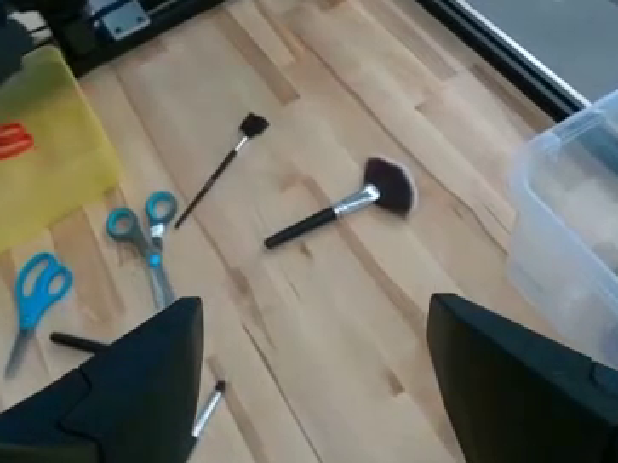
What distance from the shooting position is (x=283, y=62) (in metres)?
0.640

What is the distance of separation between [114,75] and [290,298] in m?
0.374

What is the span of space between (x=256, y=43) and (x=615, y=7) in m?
1.585

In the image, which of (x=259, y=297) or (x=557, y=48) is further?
(x=557, y=48)

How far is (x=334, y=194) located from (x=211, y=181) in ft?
0.417

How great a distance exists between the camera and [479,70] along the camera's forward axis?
597 mm

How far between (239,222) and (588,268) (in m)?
0.314

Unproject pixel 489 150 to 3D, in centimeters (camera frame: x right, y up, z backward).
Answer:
(17.4, 7.8, -54.7)

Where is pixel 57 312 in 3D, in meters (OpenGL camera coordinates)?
(-0.242, -0.077, -0.516)

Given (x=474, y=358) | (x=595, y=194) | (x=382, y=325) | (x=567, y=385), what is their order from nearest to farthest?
(x=567, y=385), (x=474, y=358), (x=382, y=325), (x=595, y=194)

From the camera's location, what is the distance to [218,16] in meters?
0.695

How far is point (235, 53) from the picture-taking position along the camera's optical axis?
2.153 feet

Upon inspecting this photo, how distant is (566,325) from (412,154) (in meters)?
0.214

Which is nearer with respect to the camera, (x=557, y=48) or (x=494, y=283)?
(x=494, y=283)

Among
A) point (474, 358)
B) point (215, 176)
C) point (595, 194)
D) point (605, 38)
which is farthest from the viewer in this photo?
point (605, 38)

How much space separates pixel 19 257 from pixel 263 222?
0.839ft

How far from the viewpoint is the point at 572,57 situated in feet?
5.595

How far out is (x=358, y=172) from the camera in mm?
553

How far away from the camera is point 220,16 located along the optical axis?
695 mm

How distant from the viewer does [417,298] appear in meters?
0.483

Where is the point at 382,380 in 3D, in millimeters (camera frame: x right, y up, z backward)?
(59, -121, -454)

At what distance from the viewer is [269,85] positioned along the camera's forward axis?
2.050ft

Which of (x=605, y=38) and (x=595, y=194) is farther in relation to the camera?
(x=605, y=38)
